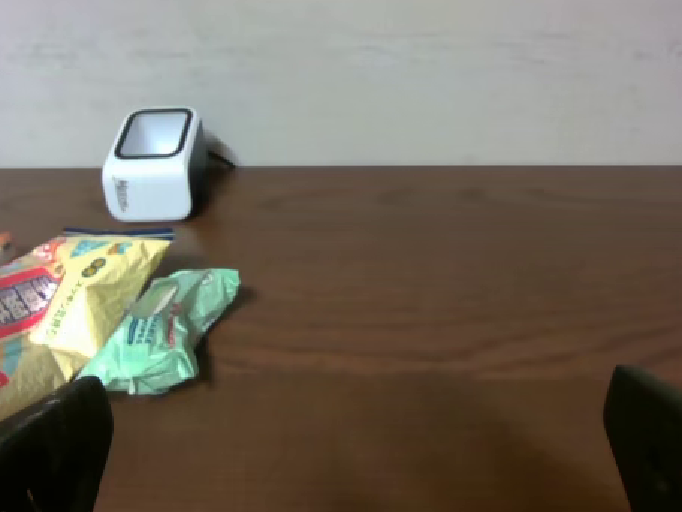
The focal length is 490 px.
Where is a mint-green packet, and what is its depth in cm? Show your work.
Pixel: (166, 333)
Opposite edges: (122, 393), (223, 268)
Span in pixels = sqrt((223 - 122)^2 + (393 - 268)^2) = 161 px
Real span ≈ 10.8 cm
Depth = focal length * real span / span in pixels = 490 * 10.8 / 161 = 32.9 cm
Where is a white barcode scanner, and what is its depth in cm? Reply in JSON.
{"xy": [154, 163], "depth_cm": 48.2}
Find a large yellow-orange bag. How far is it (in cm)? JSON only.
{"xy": [11, 325], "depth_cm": 32.5}
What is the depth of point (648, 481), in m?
0.08
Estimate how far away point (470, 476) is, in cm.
25.8
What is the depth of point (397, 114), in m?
0.59
